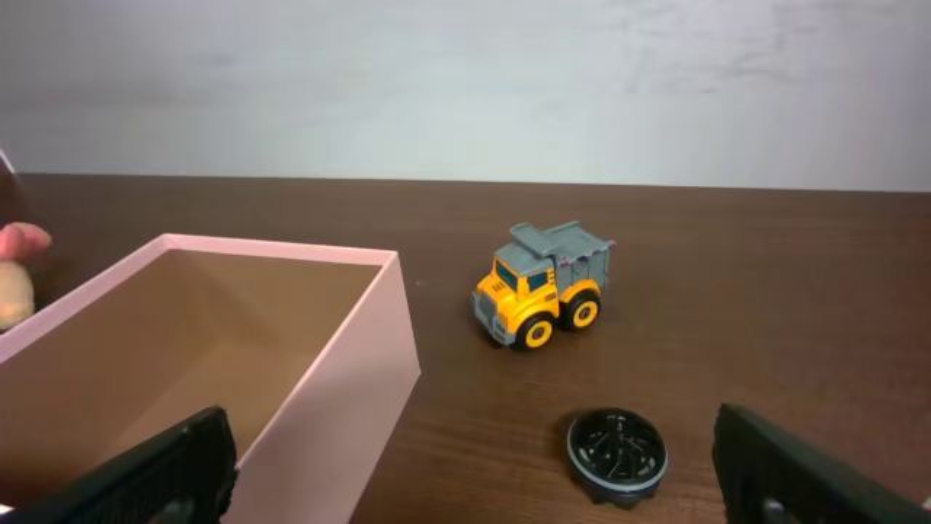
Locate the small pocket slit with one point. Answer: I don't see a small pocket slit.
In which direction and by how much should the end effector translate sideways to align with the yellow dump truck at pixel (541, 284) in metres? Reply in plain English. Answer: The TCP must translate sideways to align with the yellow dump truck at pixel (541, 284), by 0.06 m to the right.
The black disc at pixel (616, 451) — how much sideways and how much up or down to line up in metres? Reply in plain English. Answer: Centering the claw on the black disc at pixel (616, 451) means moving it 0.08 m to the right and 0.13 m down.
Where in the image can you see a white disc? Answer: I can't answer that: there isn't a white disc in the photo.
